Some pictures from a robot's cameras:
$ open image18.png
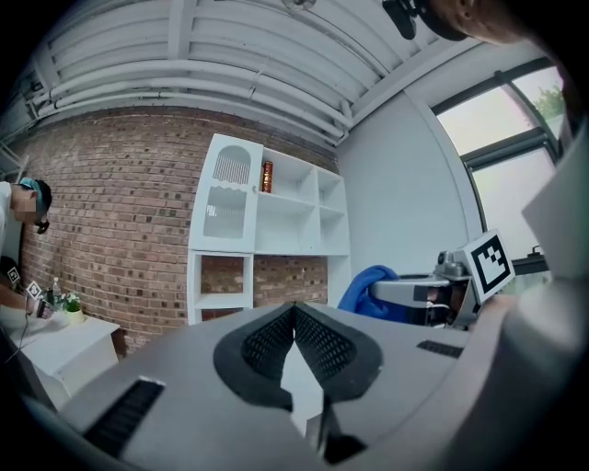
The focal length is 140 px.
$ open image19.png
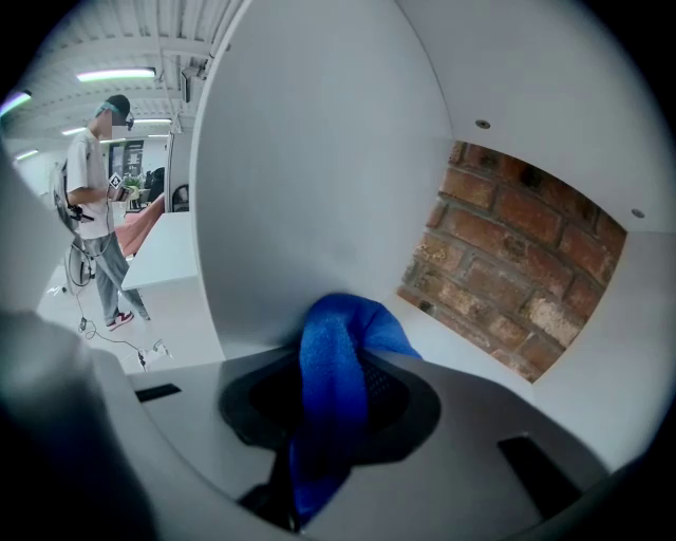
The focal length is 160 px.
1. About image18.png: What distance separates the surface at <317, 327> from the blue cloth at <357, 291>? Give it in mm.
I get 120 mm.
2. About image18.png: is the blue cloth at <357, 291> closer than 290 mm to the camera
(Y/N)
Y
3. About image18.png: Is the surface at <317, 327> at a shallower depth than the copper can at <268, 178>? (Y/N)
Y
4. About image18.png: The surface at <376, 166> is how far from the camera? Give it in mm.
Around 1159 mm.
